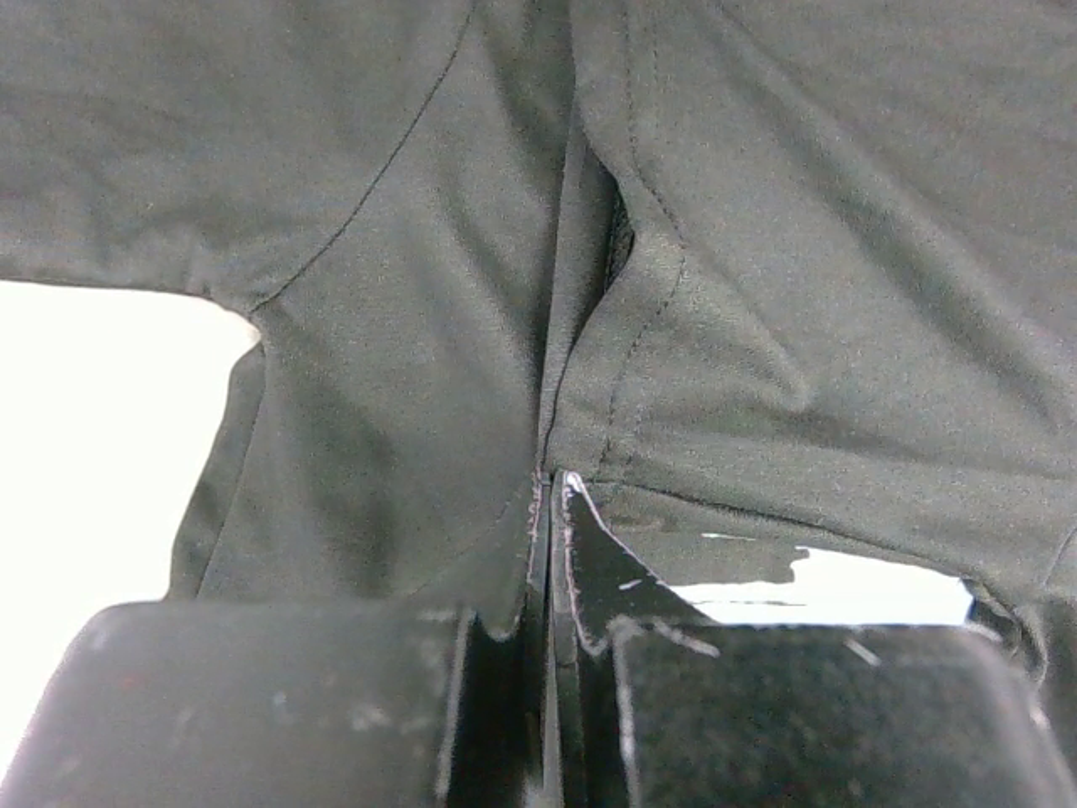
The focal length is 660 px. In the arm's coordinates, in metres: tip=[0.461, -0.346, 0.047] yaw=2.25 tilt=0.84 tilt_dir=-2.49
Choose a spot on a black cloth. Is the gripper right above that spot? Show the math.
Black cloth: at (825, 354)
Where the gripper would land: (550, 478)
Offset right in the image ≈ 0.069 m
Offset up in the image ≈ 0.032 m
Image right, in the arm's axes = (cos(yaw), sin(yaw)) = (cos(2.25), sin(2.25)) = (-0.628, 0.778)
Image up, in the arm's axes = (-sin(yaw), cos(yaw)) = (-0.778, -0.628)
Move = offset right * image right + offset up * image up = 0.069 * (-0.628, 0.778) + 0.032 * (-0.778, -0.628) = (-0.068, 0.034) m
Goal = tip + move = (0.461, -0.346) + (-0.068, 0.034) = (0.393, -0.312) m
Length of the move = sqrt((-0.068)^2 + 0.034^2) = 0.076 m
Lined up (within 0.02 m)? 0.076 >= 0.02, so no
